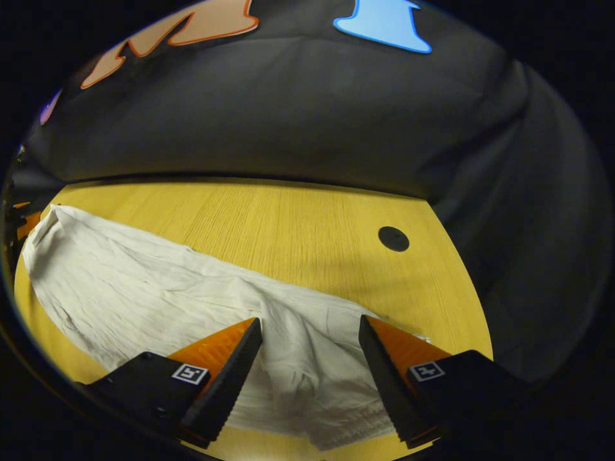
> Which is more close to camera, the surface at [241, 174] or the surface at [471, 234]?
The surface at [241, 174]
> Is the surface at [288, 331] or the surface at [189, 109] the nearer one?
The surface at [288, 331]
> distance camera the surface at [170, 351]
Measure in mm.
122 mm
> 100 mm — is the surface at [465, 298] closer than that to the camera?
No
